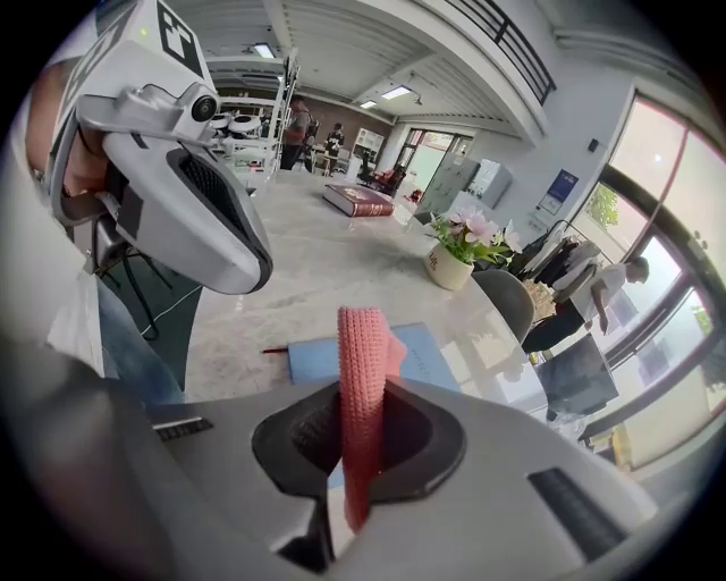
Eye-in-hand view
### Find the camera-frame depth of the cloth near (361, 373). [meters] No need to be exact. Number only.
0.07

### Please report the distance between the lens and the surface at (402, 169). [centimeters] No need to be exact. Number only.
446

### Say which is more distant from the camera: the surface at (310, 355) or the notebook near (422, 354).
notebook near (422, 354)

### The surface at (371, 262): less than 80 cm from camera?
Yes

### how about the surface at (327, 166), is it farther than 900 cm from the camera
No

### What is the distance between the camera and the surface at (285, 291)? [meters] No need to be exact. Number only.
0.23

